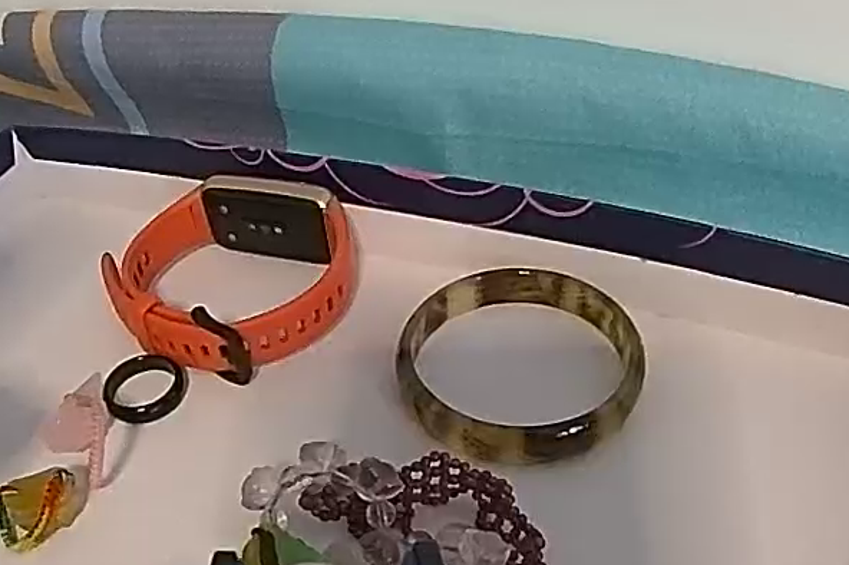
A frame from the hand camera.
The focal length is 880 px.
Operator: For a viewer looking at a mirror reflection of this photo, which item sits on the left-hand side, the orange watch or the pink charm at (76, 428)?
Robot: the orange watch
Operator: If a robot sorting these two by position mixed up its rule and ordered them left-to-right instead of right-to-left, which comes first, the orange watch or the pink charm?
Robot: the pink charm
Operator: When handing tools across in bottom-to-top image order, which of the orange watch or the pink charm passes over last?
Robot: the orange watch
